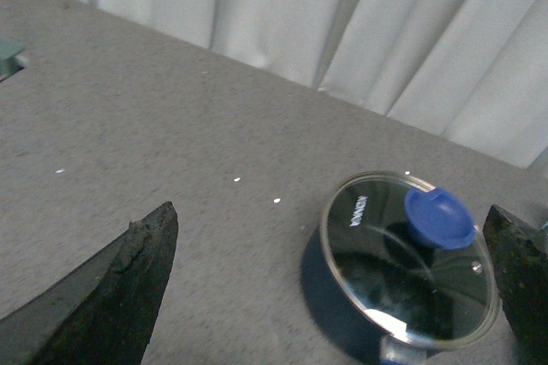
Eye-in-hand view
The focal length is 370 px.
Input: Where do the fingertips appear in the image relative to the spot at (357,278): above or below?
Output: above
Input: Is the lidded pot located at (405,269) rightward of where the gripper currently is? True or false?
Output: true
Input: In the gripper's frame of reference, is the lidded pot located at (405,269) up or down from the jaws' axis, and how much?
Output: down: 17.5 centimeters
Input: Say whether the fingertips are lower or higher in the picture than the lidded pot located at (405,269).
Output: higher
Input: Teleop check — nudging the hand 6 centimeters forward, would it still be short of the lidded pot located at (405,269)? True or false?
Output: true
